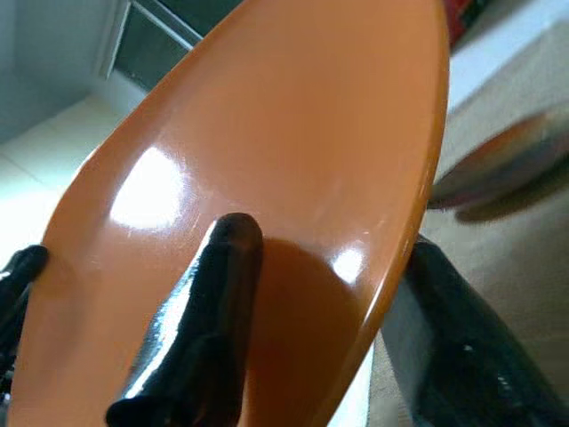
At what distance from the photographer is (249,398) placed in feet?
0.249

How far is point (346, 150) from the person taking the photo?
10.4cm

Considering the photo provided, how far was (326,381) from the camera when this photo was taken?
0.069 m

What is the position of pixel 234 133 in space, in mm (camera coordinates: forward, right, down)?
(154, -21, -32)

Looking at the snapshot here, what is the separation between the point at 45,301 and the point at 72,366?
0.067m

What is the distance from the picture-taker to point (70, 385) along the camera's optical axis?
0.486 ft

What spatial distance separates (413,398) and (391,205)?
3.8 cm

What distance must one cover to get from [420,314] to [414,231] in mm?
17

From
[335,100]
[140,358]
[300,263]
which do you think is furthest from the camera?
[335,100]

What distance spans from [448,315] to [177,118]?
0.188 metres

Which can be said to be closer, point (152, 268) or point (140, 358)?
point (140, 358)

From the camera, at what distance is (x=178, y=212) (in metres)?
0.151

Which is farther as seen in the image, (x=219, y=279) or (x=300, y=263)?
(x=300, y=263)

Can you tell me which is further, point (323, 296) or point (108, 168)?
point (108, 168)

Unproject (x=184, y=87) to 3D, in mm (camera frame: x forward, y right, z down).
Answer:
(221, -61, -75)

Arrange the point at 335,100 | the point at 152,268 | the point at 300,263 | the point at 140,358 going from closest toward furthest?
the point at 140,358, the point at 300,263, the point at 335,100, the point at 152,268

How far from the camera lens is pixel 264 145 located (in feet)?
0.443

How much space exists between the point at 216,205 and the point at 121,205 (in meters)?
0.099

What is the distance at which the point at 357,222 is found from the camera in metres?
0.086

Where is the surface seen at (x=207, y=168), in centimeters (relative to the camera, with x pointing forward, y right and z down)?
(15.3, -3.2, -1.8)

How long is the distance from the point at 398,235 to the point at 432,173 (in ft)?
0.053

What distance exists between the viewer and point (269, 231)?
0.107m

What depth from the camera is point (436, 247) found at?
0.274 ft
